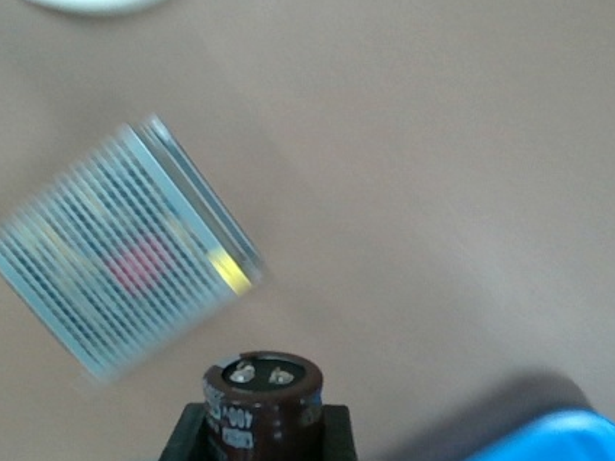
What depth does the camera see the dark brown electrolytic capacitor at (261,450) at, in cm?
12.9 centimeters

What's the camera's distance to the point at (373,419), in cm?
37.4 centimeters

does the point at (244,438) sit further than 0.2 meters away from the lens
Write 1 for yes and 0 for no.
0

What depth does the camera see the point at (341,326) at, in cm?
35.7 centimeters

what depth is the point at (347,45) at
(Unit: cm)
31.5 centimeters

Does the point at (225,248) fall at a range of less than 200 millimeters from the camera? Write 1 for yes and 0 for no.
0

